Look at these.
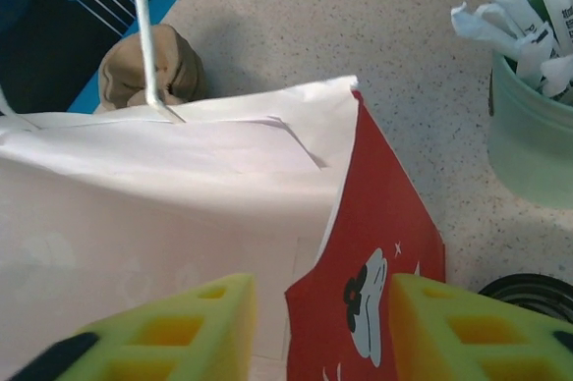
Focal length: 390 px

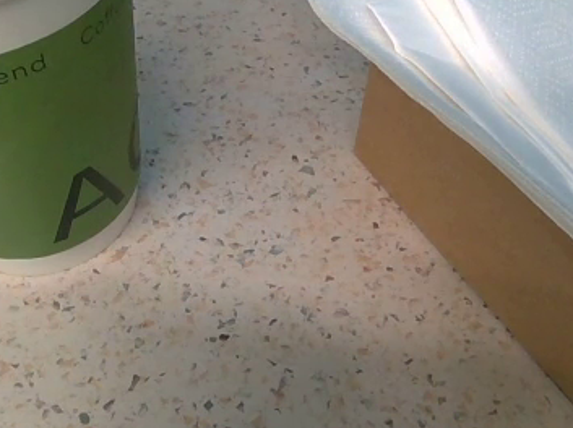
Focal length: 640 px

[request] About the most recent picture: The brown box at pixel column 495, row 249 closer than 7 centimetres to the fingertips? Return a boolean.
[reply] False
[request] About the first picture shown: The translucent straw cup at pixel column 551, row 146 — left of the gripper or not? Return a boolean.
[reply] False
